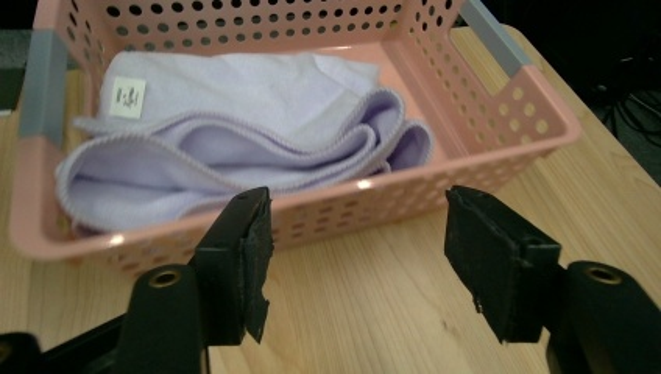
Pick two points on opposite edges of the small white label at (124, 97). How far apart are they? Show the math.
Physical size ≈ 2.0 cm
Opposite edges: (112, 95), (142, 100)
Apparent size = sqrt((142 - 112)^2 + (100 - 95)^2) = 30 px
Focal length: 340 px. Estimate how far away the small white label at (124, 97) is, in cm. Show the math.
Distance = focal length * physical size / apparent size = 340 * 2.0 / 30 = 22.7 cm
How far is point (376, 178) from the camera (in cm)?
16.9
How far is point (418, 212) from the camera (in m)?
0.246
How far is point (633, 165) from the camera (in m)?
0.309
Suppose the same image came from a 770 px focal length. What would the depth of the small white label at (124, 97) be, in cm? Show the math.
Distance = focal length * physical size / apparent size = 770 * 2.0 / 30 = 51.3 cm
